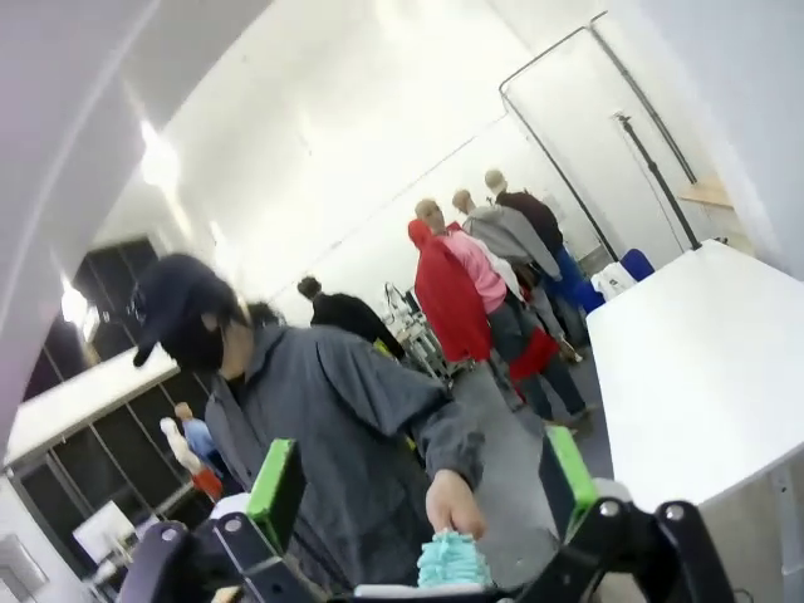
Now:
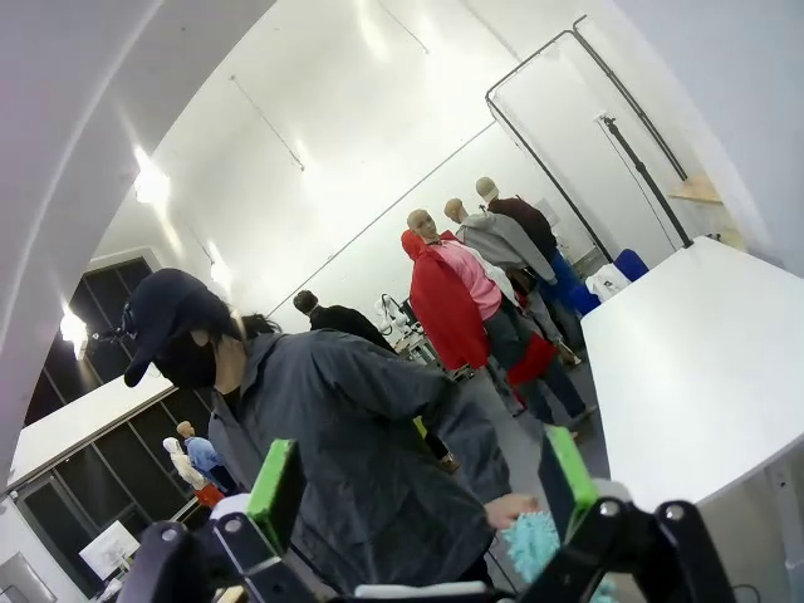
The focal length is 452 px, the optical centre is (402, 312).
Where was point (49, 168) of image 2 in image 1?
[56, 145]
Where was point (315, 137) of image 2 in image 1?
[325, 123]
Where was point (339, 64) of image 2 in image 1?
[352, 51]
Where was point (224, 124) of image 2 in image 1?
[233, 107]
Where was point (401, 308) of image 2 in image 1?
[404, 297]
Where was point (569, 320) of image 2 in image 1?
[572, 317]
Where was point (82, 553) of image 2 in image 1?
[75, 533]
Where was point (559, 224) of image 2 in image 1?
[566, 220]
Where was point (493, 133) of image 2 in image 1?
[504, 126]
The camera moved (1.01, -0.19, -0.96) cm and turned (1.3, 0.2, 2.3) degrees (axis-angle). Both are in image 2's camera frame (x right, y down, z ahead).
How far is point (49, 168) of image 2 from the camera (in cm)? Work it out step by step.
Match in image 1: (56, 145)
Lens distortion: too large to triangulate
Depth by eye ≈ 141.1 cm
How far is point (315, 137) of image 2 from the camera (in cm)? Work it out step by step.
Match in image 1: (325, 123)
Lens distortion: too large to triangulate
Depth by eye ≈ 495.4 cm
